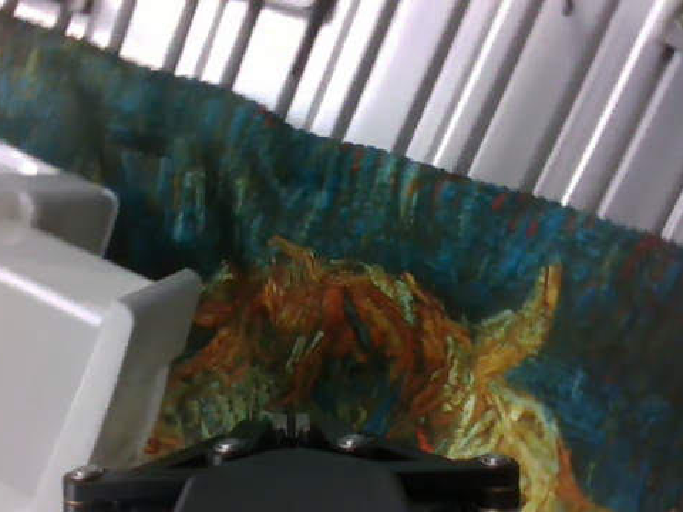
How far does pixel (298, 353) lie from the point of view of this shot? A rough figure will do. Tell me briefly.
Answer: I'd estimate 42 cm.
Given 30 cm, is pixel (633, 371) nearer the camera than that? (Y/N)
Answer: N
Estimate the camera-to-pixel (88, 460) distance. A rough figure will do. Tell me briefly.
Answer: Roughly 25 cm from the viewpoint.
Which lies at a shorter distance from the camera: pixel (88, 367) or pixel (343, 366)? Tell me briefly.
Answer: That would be pixel (88, 367).
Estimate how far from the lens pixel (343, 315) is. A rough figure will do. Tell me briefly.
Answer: It's about 41 cm away.
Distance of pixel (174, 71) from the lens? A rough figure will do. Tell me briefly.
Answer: It's roughly 41 cm from the lens.
